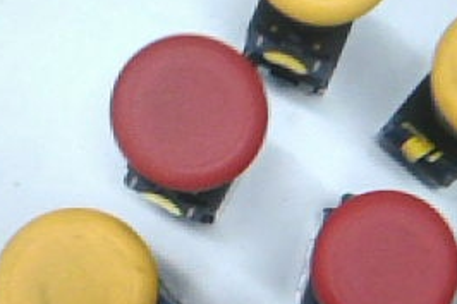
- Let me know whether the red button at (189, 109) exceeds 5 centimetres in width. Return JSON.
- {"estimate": false}
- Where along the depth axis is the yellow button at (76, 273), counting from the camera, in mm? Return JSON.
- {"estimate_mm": 202}
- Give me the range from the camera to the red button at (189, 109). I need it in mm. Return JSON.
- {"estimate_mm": 205}
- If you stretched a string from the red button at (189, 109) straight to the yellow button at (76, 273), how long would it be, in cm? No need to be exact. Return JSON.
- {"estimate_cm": 5}
